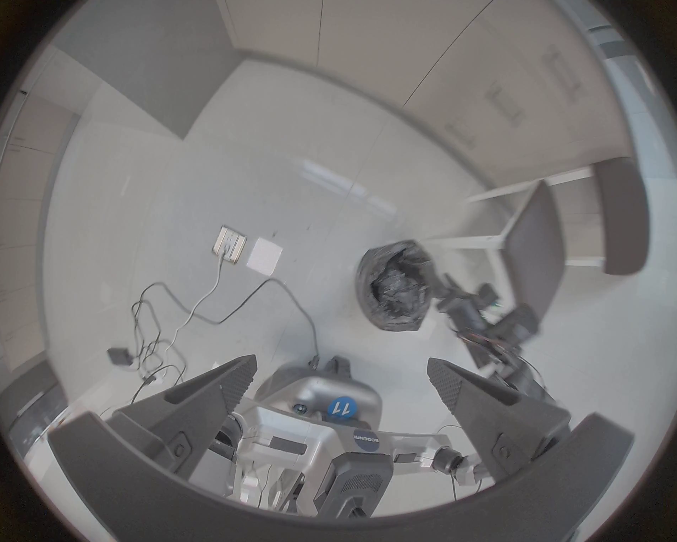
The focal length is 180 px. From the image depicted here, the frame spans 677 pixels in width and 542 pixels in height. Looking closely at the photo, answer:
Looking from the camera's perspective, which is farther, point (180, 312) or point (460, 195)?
point (460, 195)

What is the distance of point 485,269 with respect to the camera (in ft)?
2.755

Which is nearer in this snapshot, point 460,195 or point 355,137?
point 355,137

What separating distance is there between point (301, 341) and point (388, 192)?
0.718 metres

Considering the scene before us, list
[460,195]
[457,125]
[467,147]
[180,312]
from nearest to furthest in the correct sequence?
1. [457,125]
2. [467,147]
3. [180,312]
4. [460,195]

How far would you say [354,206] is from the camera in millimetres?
694

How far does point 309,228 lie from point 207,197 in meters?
0.434

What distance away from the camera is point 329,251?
0.706m

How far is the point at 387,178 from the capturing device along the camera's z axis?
2.279 ft

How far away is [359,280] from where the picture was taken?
539 mm

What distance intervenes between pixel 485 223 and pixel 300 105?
105.8 cm

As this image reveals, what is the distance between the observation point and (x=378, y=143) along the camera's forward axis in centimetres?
66.6

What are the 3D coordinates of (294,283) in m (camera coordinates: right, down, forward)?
(-0.172, 0.047, 0.703)

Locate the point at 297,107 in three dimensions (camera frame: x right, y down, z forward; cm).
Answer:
(-17.0, -67.7, 59.2)

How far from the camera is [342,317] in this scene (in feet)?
2.471

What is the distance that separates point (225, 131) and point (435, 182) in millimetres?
937

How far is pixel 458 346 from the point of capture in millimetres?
890

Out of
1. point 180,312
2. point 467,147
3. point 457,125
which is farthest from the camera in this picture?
point 180,312

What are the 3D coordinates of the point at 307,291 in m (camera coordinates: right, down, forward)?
(-0.122, 0.079, 0.715)

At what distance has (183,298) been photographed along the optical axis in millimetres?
640

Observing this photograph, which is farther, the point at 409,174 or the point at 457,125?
the point at 409,174

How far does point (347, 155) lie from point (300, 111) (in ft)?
0.929

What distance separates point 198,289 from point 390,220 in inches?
33.40
